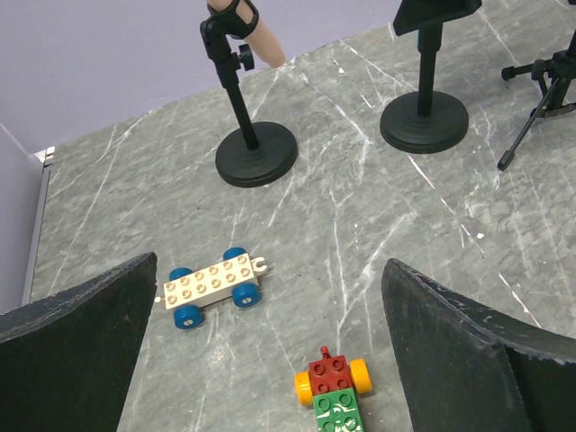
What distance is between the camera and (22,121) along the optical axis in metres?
0.639

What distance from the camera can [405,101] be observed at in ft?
1.718

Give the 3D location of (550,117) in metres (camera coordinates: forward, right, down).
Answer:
(0.475, 0.321, -0.121)

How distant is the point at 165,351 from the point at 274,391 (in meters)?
0.124

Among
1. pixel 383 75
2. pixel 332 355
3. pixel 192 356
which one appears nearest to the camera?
pixel 332 355

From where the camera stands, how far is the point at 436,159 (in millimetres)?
473

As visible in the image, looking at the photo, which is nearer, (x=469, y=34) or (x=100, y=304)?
(x=100, y=304)

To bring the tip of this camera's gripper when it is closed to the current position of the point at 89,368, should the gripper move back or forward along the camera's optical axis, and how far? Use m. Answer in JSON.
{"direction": "back", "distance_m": 0.052}

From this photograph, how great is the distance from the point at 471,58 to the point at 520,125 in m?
0.157

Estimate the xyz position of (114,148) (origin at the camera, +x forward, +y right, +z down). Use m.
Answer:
(0.633, -0.284, -0.111)

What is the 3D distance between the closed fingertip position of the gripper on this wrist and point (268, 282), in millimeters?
276

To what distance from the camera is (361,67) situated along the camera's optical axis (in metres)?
0.620

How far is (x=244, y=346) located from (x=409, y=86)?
0.428 meters

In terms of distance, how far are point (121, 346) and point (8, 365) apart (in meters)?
0.049

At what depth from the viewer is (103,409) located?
0.105 m

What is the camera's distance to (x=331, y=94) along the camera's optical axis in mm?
595

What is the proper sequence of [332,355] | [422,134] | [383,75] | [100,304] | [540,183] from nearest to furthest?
[100,304] → [332,355] → [540,183] → [422,134] → [383,75]

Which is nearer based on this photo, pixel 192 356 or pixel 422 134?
pixel 192 356

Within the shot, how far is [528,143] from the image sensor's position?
0.458 metres

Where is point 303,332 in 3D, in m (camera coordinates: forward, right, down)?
(0.377, 0.015, 0.113)

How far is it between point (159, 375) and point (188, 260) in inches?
5.20

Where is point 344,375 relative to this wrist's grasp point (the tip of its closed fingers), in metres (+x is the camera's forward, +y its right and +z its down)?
(0.168, 0.054, 0.113)

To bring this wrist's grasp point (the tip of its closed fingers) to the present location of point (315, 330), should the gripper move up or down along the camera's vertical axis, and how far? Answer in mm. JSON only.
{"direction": "down", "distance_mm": 93}

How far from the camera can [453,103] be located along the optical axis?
0.504 m

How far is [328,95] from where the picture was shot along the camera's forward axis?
0.593 meters

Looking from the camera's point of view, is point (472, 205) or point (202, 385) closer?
point (202, 385)

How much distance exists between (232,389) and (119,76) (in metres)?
0.527
